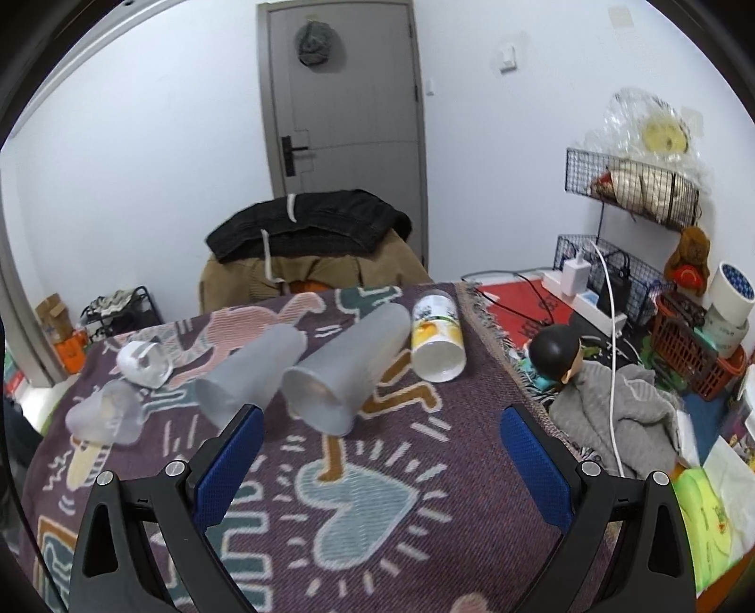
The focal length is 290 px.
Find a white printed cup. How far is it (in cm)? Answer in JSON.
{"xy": [437, 337], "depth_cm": 31.2}
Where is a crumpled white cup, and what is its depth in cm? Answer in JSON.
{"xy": [144, 361], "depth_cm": 32.1}
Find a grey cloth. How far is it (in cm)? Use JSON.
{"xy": [620, 415], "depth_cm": 20.9}
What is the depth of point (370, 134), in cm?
135.0
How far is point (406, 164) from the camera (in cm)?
148.7
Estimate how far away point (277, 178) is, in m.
1.372
